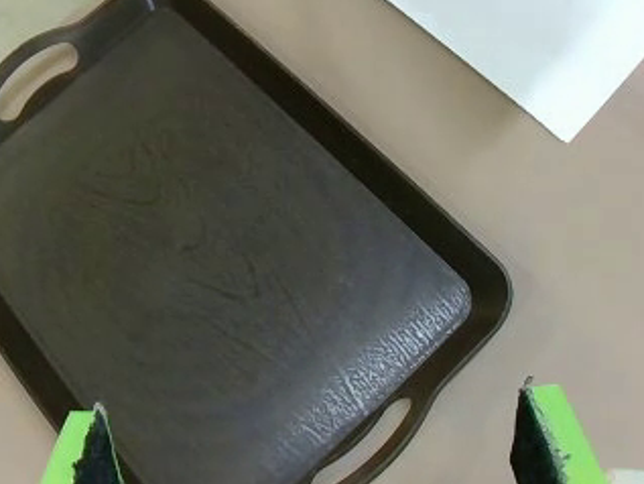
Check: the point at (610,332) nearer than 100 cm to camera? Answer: Yes
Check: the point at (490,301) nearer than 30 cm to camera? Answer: No
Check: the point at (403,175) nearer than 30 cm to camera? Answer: No
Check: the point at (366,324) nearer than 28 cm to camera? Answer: No
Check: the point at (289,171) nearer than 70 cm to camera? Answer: Yes
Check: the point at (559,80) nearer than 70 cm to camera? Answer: Yes
